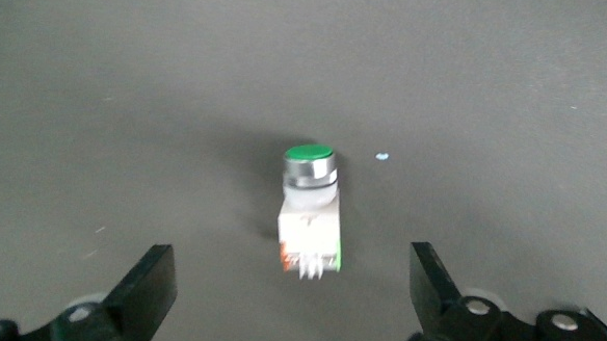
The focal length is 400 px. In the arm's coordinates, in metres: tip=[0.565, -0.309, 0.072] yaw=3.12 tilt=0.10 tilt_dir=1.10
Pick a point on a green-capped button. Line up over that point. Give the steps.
Green-capped button: pixel (309, 211)
Spot straight below the gripper: (302, 225)
Error right in the image ≈ 0.004 m
Error up in the image ≈ 0.007 m
Image right, in the arm's axes = (cos(yaw), sin(yaw)) = (cos(3.12), sin(3.12)) = (-1.000, 0.022)
Image up, in the arm's axes = (-sin(yaw), cos(yaw)) = (-0.022, -1.000)
Move = error right × image right + error up × image up = 0.004 × (-1.000, 0.022) + 0.007 × (-0.022, -1.000) = (-0.004, -0.007) m
Goal = tip + move = (0.565, -0.309) + (-0.004, -0.007) = (0.561, -0.316) m
Distance to move = √((-0.004)² + (-0.007)²) = 0.008 m
Lined up before moving (within 0.02 m)? 0.008 < 0.02, so yes
